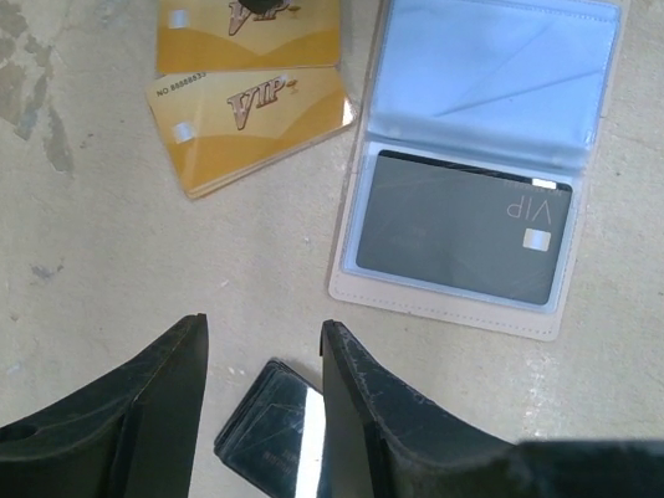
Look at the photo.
### Would a block dropped immediately to the image-left of the black card at [464, 222] crowd the space between the black card at [464, 222] and the orange-yellow card at [215, 36]?
yes

### If the black card at [464, 222] and the orange-yellow card at [215, 36] were accidentally swapped, on which side of the black card at [464, 222] would the orange-yellow card at [215, 36] then be, left or right?
right

### Which is safer from a crop that removes the bottom part of the photo, the black card at [464, 222] or the orange-yellow card at [215, 36]?
the orange-yellow card

